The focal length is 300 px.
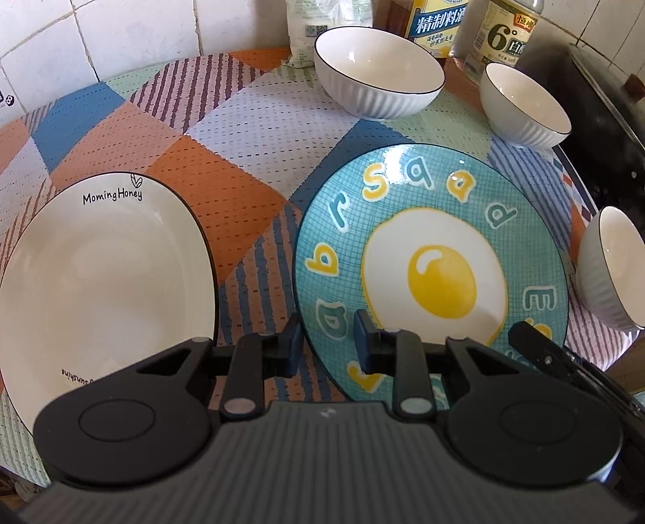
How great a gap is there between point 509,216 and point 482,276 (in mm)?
58

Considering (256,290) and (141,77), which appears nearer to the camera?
(256,290)

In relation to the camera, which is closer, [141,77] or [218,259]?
[218,259]

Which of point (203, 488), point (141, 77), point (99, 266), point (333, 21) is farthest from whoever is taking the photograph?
point (141, 77)

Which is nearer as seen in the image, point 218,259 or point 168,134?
point 218,259

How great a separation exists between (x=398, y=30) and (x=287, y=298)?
12.02 inches

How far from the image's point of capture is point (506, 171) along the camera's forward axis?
0.259m

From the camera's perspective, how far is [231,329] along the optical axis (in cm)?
17.3

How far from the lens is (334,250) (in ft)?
0.615

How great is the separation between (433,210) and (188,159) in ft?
0.664

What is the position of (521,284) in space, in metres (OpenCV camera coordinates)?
(0.149, 0.028, 0.193)

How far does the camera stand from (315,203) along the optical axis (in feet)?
0.584

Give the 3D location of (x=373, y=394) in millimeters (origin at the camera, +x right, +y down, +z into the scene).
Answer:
(25, 76, 143)

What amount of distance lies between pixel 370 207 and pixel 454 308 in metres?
0.091

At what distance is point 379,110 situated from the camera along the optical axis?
0.223 metres

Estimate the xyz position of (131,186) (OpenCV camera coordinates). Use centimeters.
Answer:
(-13.8, -4.4, 17.8)

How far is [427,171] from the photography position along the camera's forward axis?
0.712ft

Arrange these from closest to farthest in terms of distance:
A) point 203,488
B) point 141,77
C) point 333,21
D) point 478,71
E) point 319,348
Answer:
1. point 203,488
2. point 319,348
3. point 333,21
4. point 141,77
5. point 478,71

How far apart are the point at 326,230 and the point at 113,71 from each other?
0.363 m

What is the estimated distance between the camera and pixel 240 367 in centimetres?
7.7

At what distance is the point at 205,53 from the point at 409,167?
29.2 centimetres

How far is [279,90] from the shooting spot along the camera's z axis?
0.899ft

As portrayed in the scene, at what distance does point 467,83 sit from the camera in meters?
0.328
